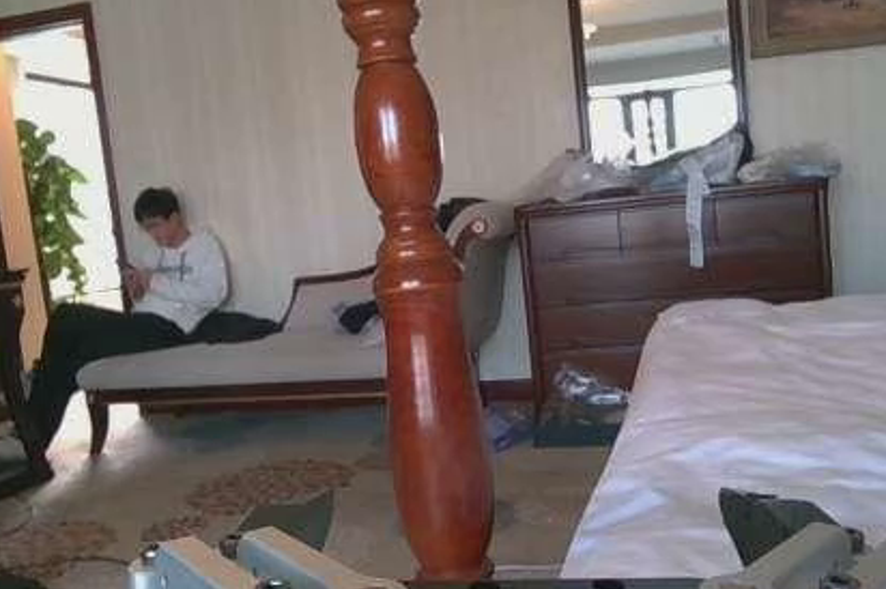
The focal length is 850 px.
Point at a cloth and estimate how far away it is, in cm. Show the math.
Location: (190, 284)
Edge pixels: (151, 281), (226, 281)
Size in the image = 226 - 151 = 75 px
Physical size: about 34.4 cm
Distance from the camera = focal length * physical size / size in the image = 850 * 34.4 / 75 = 389.9 cm
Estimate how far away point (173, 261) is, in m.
4.090
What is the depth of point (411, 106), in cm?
77.1
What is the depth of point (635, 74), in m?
3.620
